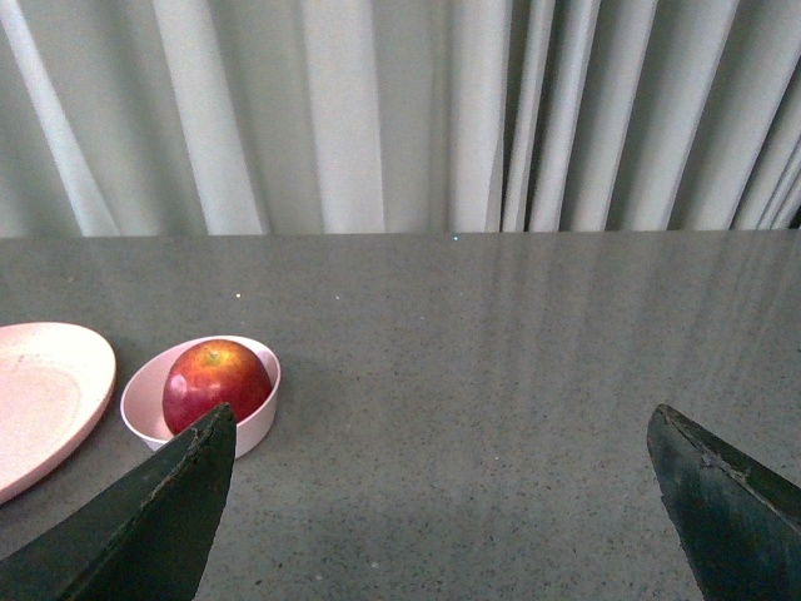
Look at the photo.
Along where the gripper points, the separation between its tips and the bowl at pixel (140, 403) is 22.6 centimetres.
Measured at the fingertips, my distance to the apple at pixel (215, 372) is 29.9 centimetres.
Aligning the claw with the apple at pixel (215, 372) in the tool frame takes 14.3 centimetres to the left and 15.3 centimetres down.
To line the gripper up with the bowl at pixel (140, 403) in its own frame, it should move 21.6 centimetres to the left and 19.5 centimetres down.
